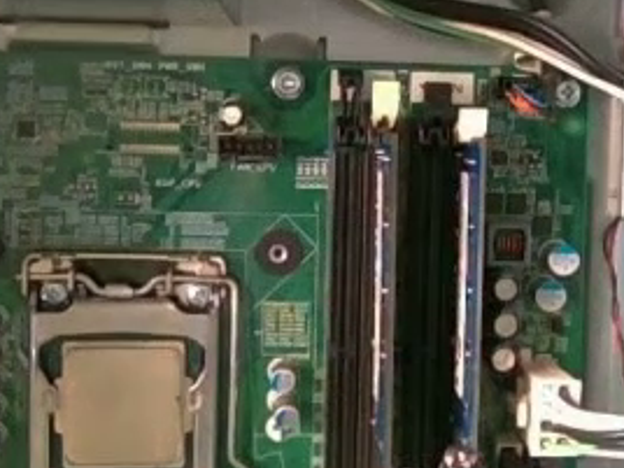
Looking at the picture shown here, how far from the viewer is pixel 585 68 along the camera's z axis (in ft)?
0.740

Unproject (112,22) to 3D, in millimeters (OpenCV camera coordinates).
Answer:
(-51, -55, 236)

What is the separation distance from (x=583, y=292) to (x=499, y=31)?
0.074 m

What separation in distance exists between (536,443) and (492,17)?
106 millimetres

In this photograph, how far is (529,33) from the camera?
228 mm

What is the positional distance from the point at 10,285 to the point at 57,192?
0.085 ft

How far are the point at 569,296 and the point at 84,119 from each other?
13.3 centimetres

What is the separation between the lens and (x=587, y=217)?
24.8 cm

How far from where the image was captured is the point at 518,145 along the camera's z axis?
238 mm

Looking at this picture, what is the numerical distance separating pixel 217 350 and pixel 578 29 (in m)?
0.129

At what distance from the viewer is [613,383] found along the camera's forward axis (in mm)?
257

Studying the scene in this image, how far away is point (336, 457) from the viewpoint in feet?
0.794

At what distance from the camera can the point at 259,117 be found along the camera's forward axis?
236 mm

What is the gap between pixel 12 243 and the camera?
23.8 centimetres

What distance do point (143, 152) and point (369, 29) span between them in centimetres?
6.7

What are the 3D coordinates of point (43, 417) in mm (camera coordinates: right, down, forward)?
(-66, 45, 238)

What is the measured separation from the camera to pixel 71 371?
0.778 feet

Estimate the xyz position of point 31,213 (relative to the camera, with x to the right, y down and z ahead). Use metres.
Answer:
(-0.070, -0.006, 0.238)
